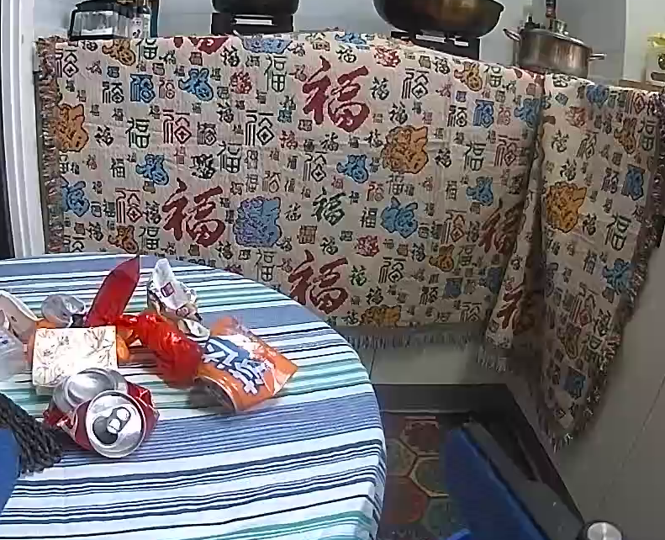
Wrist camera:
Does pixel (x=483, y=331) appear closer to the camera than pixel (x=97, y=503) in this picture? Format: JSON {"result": false}
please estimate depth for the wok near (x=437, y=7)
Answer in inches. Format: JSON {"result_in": 40.4}
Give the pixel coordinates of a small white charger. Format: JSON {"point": null}
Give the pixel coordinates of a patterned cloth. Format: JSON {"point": [288, 161]}
